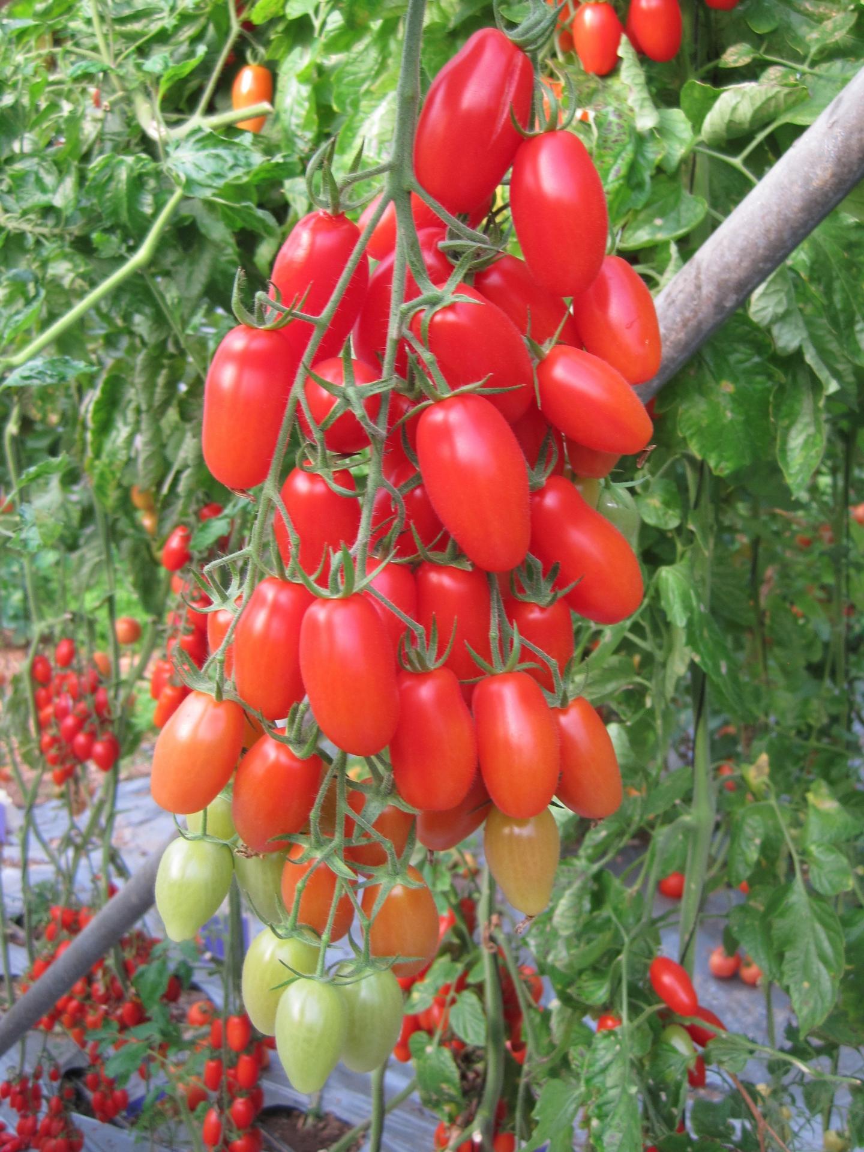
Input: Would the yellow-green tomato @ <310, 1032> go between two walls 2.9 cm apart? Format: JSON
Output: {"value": true}
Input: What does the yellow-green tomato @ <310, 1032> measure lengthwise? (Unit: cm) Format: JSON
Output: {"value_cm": 2.9}
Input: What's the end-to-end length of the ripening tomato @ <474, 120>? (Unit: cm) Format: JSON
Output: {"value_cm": 4.7}
